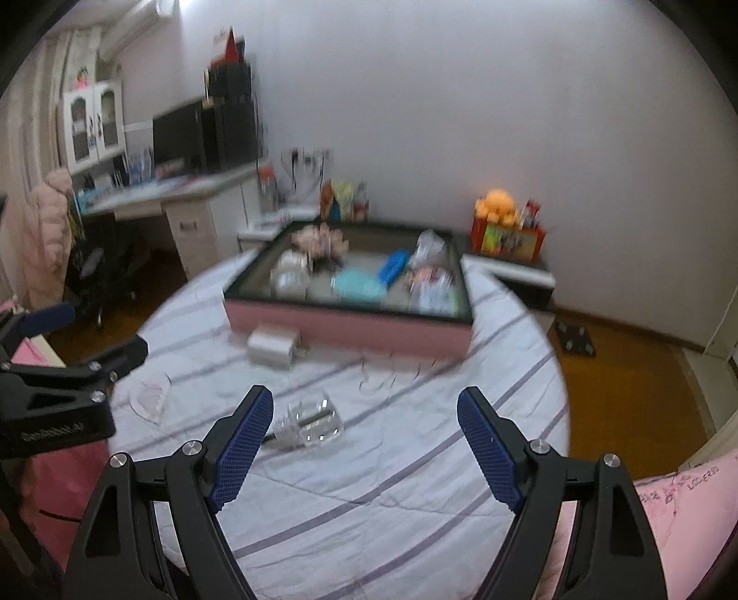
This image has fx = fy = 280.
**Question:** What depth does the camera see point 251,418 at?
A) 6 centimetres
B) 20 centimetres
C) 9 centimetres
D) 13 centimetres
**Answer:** C

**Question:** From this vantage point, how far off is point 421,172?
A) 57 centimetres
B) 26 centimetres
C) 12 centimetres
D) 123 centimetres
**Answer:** D

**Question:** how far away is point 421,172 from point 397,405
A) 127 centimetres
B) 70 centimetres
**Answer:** A

